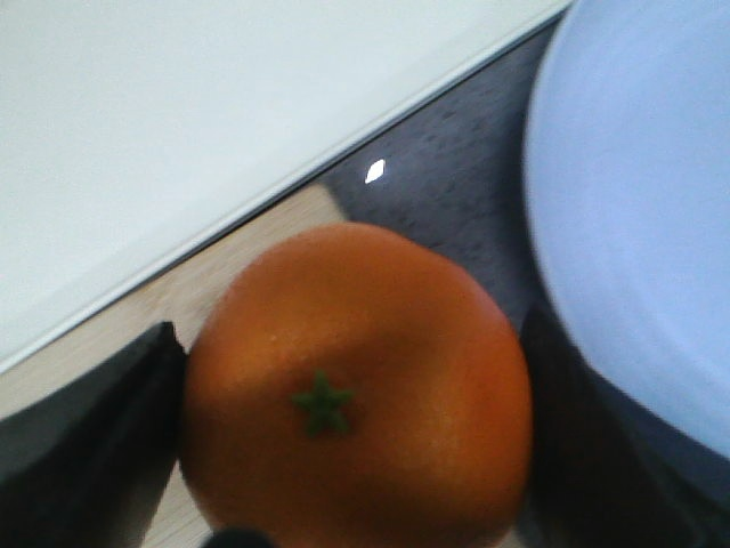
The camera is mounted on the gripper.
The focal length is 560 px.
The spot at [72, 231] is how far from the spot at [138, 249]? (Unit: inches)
1.1in
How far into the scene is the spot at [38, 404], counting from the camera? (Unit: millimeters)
76mm
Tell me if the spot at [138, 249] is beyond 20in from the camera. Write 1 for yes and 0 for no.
0
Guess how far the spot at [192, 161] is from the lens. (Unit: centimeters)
20.9cm
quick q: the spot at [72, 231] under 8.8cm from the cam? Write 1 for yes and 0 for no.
0
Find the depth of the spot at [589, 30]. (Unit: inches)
7.5in
